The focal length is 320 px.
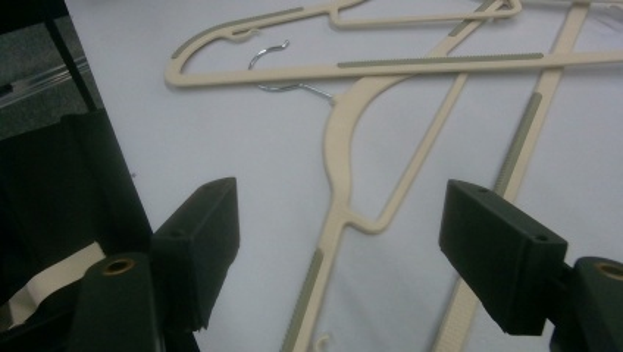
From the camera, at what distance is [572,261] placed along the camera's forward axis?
6.87 inches

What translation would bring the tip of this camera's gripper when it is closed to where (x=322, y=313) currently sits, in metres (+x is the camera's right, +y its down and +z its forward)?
(-0.003, 0.066, 0.057)

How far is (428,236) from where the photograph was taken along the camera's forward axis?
0.186 meters

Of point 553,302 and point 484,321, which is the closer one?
point 553,302

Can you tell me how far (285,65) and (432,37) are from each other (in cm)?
12.3

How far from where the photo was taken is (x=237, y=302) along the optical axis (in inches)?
6.86

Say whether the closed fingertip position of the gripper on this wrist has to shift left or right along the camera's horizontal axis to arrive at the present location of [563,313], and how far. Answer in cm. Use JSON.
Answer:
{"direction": "right", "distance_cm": 4.2}

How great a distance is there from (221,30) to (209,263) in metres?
0.255

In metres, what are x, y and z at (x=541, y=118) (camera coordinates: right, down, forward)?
(0.159, -0.040, 0.218)

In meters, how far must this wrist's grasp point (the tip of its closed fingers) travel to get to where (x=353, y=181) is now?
0.094

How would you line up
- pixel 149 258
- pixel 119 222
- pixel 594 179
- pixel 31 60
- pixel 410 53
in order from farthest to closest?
pixel 31 60, pixel 119 222, pixel 410 53, pixel 594 179, pixel 149 258

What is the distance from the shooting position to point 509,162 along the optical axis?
203mm

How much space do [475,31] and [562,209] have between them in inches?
6.21

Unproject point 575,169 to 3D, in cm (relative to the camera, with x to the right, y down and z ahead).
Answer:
(16.7, -0.4, 20.0)

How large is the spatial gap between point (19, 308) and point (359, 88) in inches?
12.18

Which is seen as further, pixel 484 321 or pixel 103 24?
pixel 103 24

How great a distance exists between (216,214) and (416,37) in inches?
9.67

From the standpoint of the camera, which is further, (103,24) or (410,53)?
(103,24)

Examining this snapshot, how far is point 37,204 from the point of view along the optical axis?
0.948ft

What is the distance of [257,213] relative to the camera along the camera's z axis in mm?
198

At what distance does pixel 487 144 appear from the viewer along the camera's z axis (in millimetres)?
212

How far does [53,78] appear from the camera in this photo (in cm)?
115.4

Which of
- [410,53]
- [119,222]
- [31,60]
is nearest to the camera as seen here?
[410,53]

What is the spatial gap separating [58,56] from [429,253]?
1.531 m

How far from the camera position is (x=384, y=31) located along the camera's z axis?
267 millimetres

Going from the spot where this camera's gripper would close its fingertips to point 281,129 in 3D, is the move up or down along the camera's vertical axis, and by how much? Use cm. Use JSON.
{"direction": "up", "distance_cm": 3.9}

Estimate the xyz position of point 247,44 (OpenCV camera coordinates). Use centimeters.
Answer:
(-5.3, -11.1, 26.8)
